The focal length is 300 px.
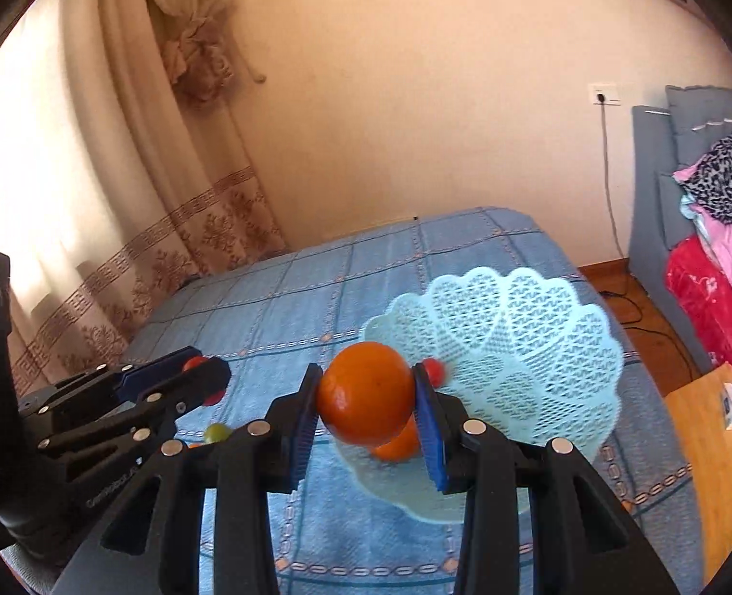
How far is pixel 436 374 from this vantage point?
0.792 ft

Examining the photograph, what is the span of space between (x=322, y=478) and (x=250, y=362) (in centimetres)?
20.1

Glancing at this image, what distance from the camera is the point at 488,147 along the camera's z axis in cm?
97.0

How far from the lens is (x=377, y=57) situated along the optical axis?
0.814 meters

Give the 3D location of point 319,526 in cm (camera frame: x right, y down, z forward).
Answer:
(-3.6, 17.8, 17.7)

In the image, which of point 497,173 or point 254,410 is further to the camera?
point 497,173

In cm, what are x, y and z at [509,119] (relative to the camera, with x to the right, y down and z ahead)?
(55.1, -68.3, 88.7)

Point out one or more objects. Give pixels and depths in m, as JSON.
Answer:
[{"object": "basket", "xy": [536, 329], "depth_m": 0.228}]

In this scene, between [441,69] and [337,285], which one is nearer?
[337,285]

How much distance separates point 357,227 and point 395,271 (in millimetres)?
868

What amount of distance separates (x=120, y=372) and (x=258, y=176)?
119.9 centimetres

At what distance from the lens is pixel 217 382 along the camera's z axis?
136mm

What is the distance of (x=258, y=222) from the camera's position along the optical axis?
1184mm

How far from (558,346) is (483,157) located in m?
1.033

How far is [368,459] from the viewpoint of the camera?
0.183 m

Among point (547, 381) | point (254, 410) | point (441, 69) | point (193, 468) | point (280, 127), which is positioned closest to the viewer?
point (193, 468)

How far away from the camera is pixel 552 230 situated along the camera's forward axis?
112.2 cm

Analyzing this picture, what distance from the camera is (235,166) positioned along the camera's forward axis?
104.2 cm
